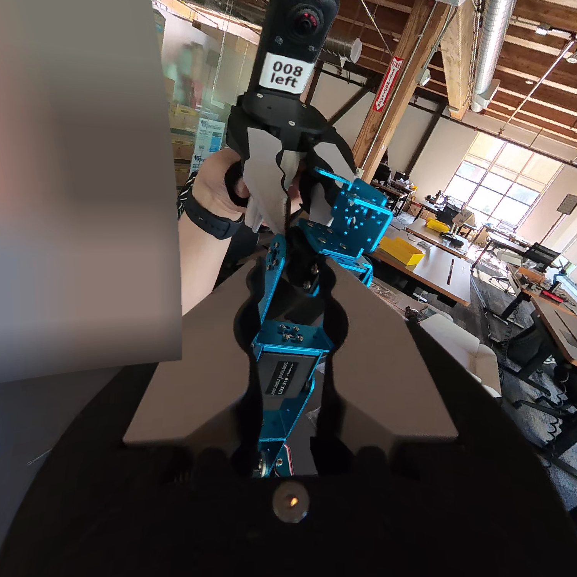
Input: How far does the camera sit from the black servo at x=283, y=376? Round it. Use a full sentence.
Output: From the viewpoint of this photo, the black servo at x=283, y=376 is 20cm away.
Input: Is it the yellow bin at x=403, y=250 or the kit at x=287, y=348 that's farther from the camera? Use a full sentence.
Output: Looking at the yellow bin at x=403, y=250 and the kit at x=287, y=348, the one further back is the yellow bin.
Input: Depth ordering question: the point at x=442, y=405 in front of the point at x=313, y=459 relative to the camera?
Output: yep
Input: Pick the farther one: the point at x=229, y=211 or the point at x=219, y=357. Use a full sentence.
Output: In terms of distance to the camera, between the point at x=229, y=211 and the point at x=219, y=357 the larger belongs to the point at x=229, y=211.
